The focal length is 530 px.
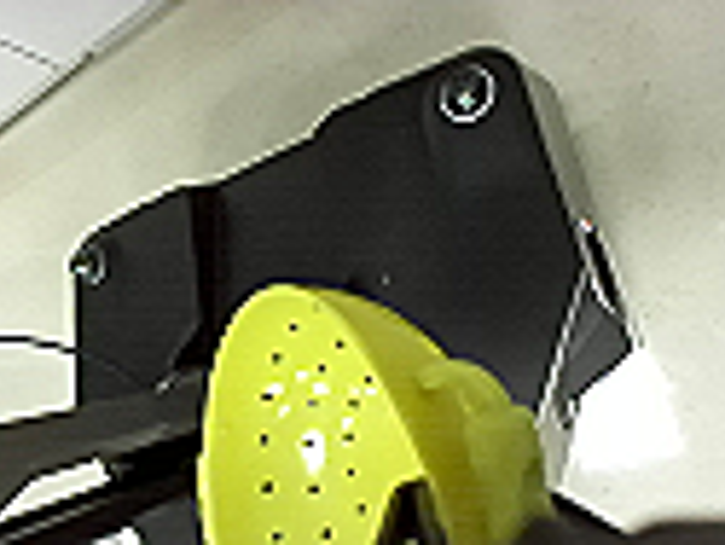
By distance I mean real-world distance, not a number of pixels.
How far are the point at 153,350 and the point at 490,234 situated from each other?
424 millimetres

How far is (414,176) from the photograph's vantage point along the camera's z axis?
504 mm

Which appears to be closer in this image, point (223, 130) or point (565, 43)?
point (565, 43)

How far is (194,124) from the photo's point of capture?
1030mm

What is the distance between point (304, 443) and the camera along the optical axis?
0.20m

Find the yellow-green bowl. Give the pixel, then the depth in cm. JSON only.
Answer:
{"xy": [321, 437], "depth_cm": 20.2}

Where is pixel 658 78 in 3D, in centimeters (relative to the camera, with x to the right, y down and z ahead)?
(38.9, -25.6, 66.7)

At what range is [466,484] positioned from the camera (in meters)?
0.13

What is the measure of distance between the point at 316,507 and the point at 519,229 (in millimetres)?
316

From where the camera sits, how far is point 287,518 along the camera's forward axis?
0.657ft

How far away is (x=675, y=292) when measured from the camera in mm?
644

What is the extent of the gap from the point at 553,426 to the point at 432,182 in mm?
245

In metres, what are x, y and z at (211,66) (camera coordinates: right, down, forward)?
(-0.286, -0.394, 1.018)

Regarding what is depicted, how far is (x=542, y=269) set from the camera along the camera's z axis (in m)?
0.43

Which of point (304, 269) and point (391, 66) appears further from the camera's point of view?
point (391, 66)

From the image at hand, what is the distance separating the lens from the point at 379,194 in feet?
1.71

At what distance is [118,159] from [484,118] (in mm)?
899
